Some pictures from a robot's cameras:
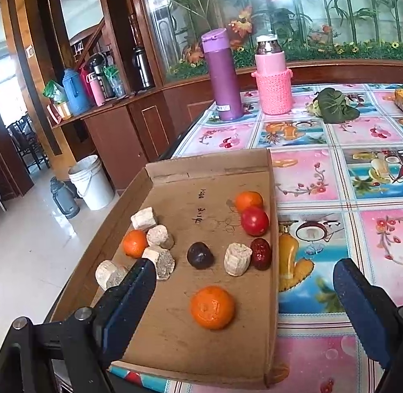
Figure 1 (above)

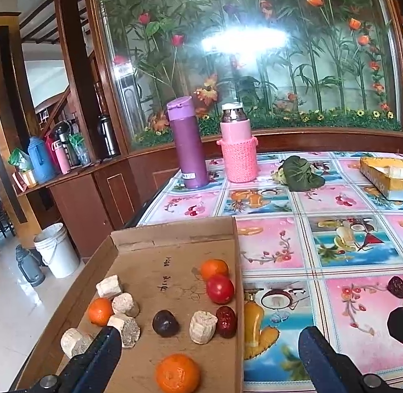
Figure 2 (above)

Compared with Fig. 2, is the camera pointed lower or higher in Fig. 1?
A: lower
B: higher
A
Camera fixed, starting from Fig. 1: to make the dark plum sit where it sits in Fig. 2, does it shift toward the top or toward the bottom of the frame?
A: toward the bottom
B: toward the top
A
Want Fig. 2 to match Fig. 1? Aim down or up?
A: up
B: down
B
